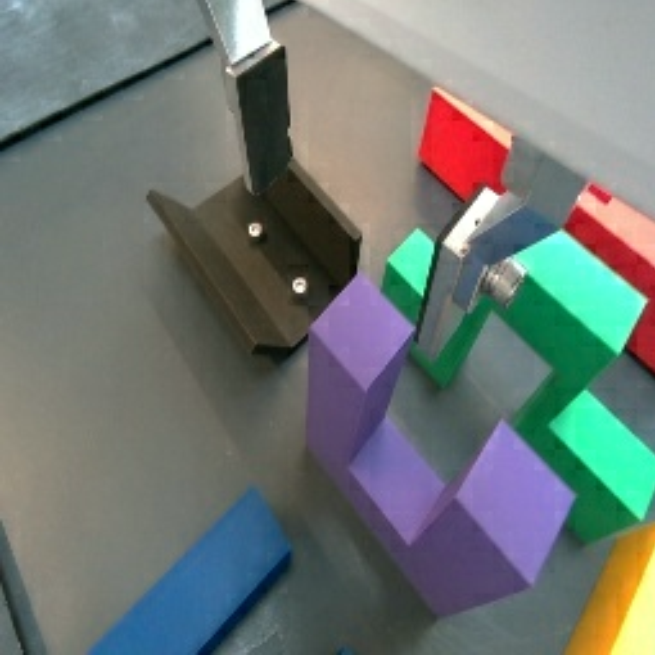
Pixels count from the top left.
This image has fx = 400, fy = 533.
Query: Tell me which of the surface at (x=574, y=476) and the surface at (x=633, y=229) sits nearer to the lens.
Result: the surface at (x=574, y=476)
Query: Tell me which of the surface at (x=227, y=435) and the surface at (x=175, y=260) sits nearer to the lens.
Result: the surface at (x=227, y=435)
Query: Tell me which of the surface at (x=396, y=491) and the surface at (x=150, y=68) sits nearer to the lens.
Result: the surface at (x=396, y=491)
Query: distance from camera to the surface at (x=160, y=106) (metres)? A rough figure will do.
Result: 0.36 metres
